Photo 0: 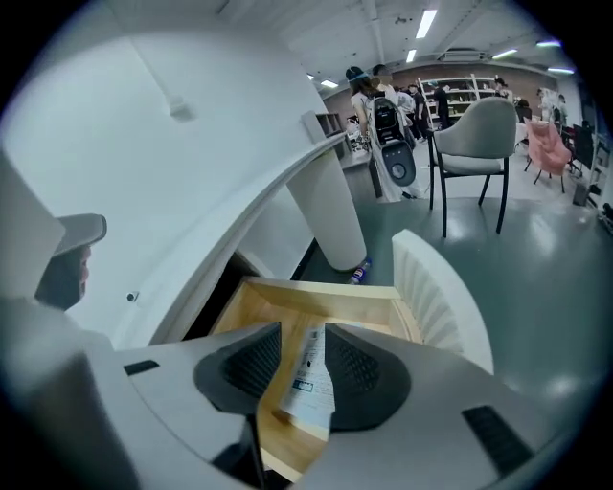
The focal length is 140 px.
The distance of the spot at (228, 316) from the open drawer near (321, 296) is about 17.5 centimetres.
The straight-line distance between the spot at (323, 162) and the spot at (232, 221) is 52.5 centimetres.
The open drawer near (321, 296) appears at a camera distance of 18.7 centimetres.
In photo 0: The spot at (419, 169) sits 177.2 centimetres from the camera.
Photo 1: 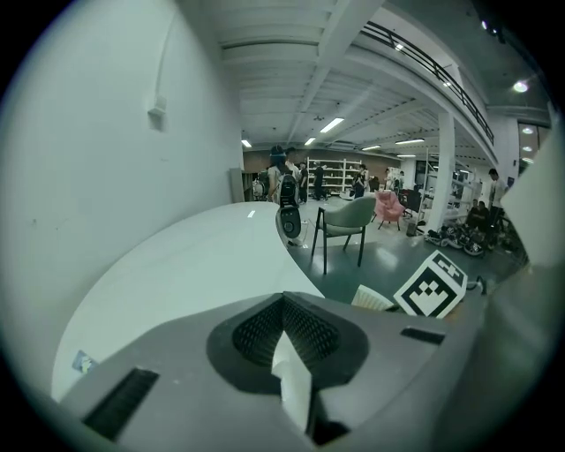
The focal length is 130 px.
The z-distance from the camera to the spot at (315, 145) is 460.2 centimetres.
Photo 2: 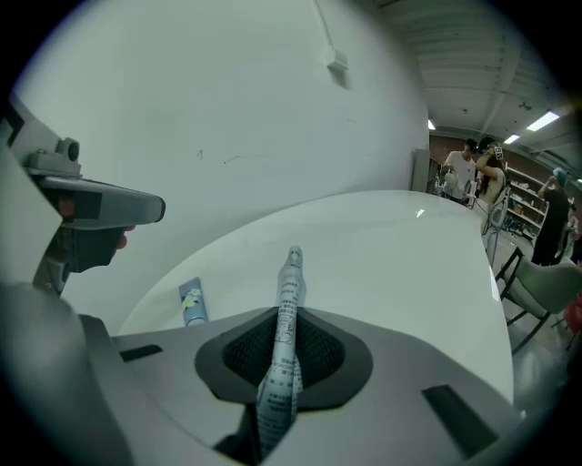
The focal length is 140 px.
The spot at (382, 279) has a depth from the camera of 16.6 centimetres.
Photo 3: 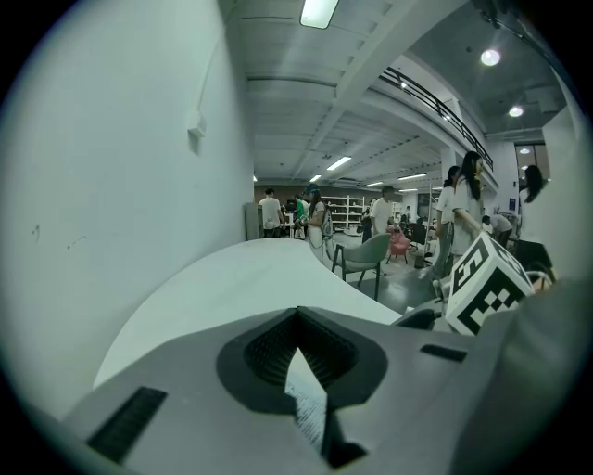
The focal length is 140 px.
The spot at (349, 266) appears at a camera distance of 124.2 centimetres.
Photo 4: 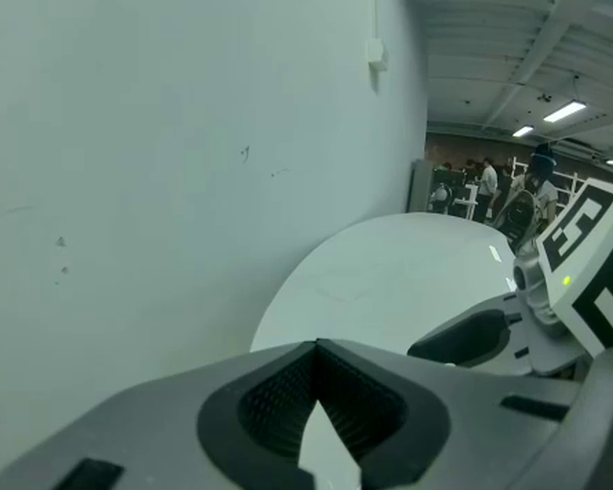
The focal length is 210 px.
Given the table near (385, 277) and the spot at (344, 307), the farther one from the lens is the table near (385, 277).
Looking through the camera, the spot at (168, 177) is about 20.7 centimetres away.
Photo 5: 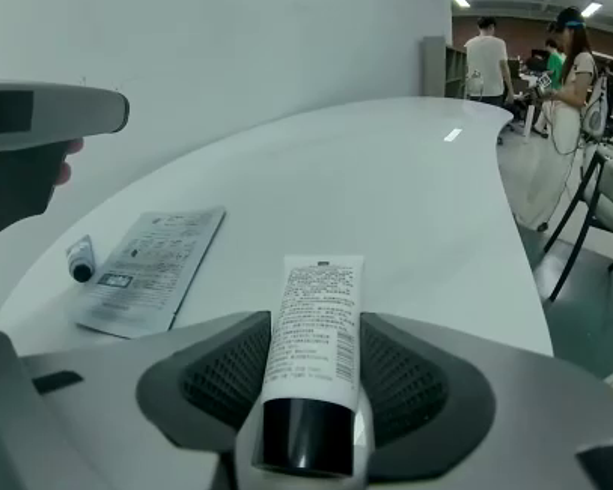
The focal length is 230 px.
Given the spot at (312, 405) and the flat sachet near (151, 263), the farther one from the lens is the flat sachet near (151, 263).
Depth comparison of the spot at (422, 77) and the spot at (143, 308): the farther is the spot at (422, 77).
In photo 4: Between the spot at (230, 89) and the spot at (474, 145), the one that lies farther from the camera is the spot at (474, 145).
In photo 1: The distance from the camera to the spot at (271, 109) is 256.6 centimetres.
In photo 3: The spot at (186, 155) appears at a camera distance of 42.6 centimetres.
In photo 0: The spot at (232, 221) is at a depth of 14.1 centimetres.
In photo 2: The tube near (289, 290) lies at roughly 10.3 centimetres from the camera.
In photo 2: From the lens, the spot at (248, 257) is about 25.0 centimetres away.
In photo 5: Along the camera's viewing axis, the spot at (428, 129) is 36.9 centimetres out.
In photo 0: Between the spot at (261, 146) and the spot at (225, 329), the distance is 104.1 centimetres.
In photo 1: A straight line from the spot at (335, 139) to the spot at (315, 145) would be 77.4 centimetres long.
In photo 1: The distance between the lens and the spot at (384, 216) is 281.6 centimetres.
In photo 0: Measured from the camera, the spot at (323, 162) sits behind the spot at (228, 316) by 29.1 centimetres.
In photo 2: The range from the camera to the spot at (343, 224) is 31.7 centimetres.
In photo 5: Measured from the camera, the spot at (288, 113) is 59.2 centimetres away.
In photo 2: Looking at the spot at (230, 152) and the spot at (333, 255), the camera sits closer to the spot at (333, 255).
